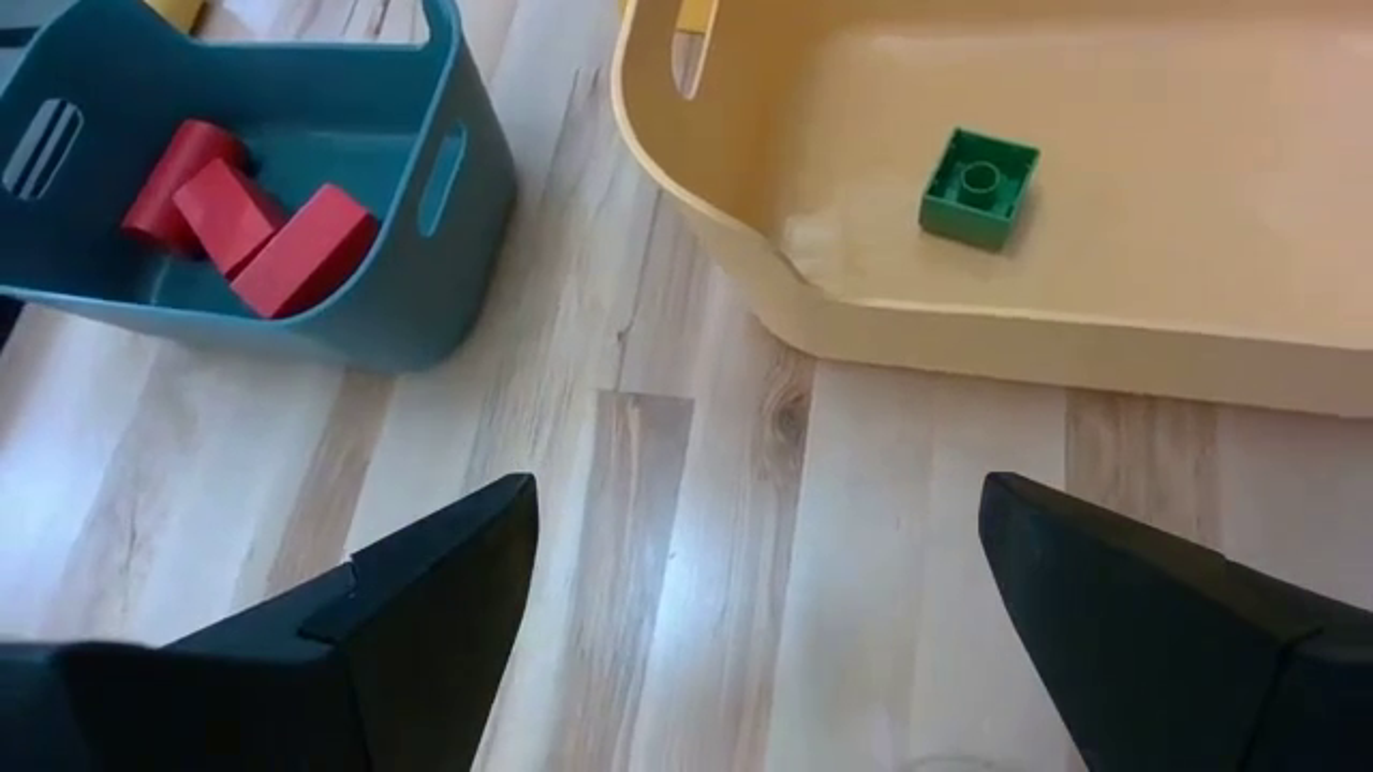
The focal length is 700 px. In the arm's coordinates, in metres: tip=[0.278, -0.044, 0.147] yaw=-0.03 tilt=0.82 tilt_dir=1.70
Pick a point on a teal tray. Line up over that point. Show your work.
Teal tray: pixel (365, 119)
Where the gripper would land: (794, 629)
Offset right in the image ≈ -0.188 m
Offset up in the image ≈ 0.231 m
Image right, in the arm's axes = (cos(yaw), sin(yaw)) = (cos(-0.03), sin(-0.03)) = (1.000, -0.030)
Image up, in the arm's axes = (-sin(yaw), cos(yaw)) = (0.030, 1.000)
Move = offset right × image right + offset up × image up = -0.188 × (1.000, -0.030) + 0.231 × (0.030, 1.000) = (-0.181, 0.237) m
New position = tip + move = (0.278, -0.044) + (-0.181, 0.237) = (0.097, 0.193) m
Length of the move = √((-0.181)² + 0.237²) = 0.298 m
Lined up to begin with (within 0.02 m)? 0.298 ≥ 0.02, so no
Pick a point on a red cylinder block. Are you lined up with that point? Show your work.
Red cylinder block: pixel (202, 142)
Where the gripper would land: (794, 629)
Offset right in the image ≈ -0.262 m
Offset up in the image ≈ 0.217 m
Image right, in the arm's axes = (cos(yaw), sin(yaw)) = (cos(-0.03), sin(-0.03)) = (1.000, -0.030)
Image up, in the arm's axes = (-sin(yaw), cos(yaw)) = (0.030, 1.000)
Move = offset right × image right + offset up × image up = -0.262 × (1.000, -0.030) + 0.217 × (0.030, 1.000) = (-0.255, 0.225) m
New position = tip + move = (0.278, -0.044) + (-0.255, 0.225) = (0.023, 0.181) m
Length of the move = √((-0.255)² + 0.225²) = 0.340 m
Lined up (within 0.02 m)? 0.340 ≥ 0.02, so no
